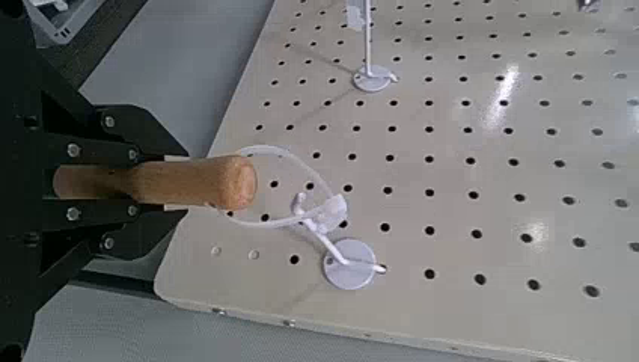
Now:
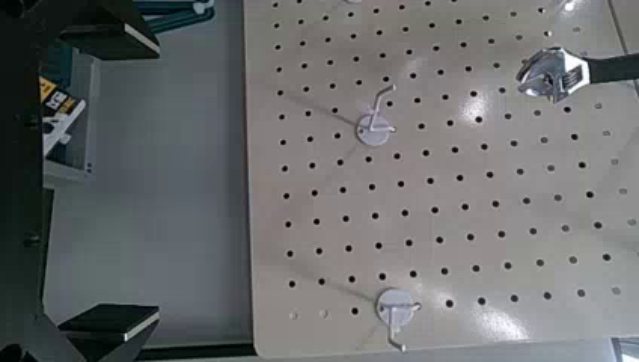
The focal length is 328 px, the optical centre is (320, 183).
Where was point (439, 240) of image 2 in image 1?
[428, 193]
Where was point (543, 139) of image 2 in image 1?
[585, 102]
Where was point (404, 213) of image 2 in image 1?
[389, 158]
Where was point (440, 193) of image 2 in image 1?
[440, 143]
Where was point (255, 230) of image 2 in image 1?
[213, 154]
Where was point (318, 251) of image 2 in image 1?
[273, 184]
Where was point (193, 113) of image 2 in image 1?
[205, 68]
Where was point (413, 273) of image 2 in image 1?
[385, 227]
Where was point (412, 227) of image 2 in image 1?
[395, 173]
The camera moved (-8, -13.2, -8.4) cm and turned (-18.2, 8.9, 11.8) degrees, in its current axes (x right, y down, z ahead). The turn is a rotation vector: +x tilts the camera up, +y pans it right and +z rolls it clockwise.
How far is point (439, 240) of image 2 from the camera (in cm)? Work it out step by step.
Same point in image 1: (428, 193)
Lens distortion: small
Corrected for the turn = (428, 193) rotated by (18.2, -8.9, -11.8) degrees = (367, 70)
Disparity in y = 70 - 240 = -170 px
Pixels from centre = 70 - 183 = -113 px
Depth = (focal length * move down - pixels from centre * move ahead) / disparity = (328 * (-13.2) - (-113) * (-8.4)) / (-170) = (-4329.6 - 949.2) / (-170) = -5278.8 / (-170) = 31.1 cm
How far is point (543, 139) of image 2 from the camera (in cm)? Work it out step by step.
Same point in image 1: (585, 102)
Lens distortion: small
Corrected for the turn = (585, 102) rotated by (18.2, -8.9, -11.8) degrees = (511, -59)
Disparity in y = -59 - 139 = -198 px
Pixels from centre = -59 - 183 = -242 px
Depth = (focal length * move down - pixels from centre * move ahead) / disparity = (328 * (-13.2) - (-242) * (-8.4)) / (-198) = (-4329.6 - 2032.8) / (-198) = -6362.4 / (-198) = 32.1 cm
